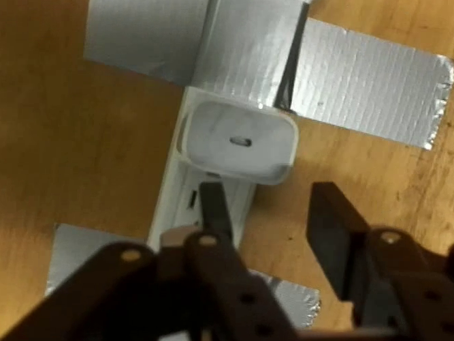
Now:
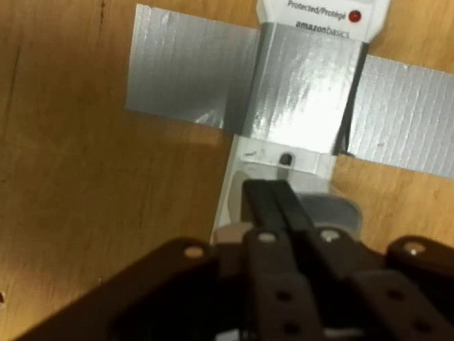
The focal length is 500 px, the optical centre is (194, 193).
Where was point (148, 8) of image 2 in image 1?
out of view
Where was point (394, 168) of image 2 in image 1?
[332, 126]
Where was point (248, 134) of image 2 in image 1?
[197, 86]
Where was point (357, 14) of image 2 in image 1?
out of view
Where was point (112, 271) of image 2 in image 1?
[67, 215]
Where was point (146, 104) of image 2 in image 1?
[102, 55]
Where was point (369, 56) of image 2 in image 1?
[311, 19]
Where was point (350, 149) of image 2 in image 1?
[292, 106]
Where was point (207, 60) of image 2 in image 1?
[162, 15]
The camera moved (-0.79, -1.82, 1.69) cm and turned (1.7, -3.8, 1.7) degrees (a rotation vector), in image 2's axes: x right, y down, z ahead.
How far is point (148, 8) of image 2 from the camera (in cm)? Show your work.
In image 1: out of view, so can't triangulate
Depth ≈ 23.1 cm
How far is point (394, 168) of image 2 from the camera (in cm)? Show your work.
In image 1: (332, 126)
Lens distortion: small
Without the rotation = (332, 126) rotated by (-1.7, 3.8, -1.7) degrees = (366, 135)
Shift in y = 135 - 168 = -33 px
Pixels from centre = 135 - 193 = -58 px
Depth = (focal length × move down - pixels from centre × move ahead) / shift = (500 × (-1.82) - (-58) × 1.69) / (-33) = (-910 - (-98.02)) / (-33) = -811.98 / (-33) = 24.6 cm
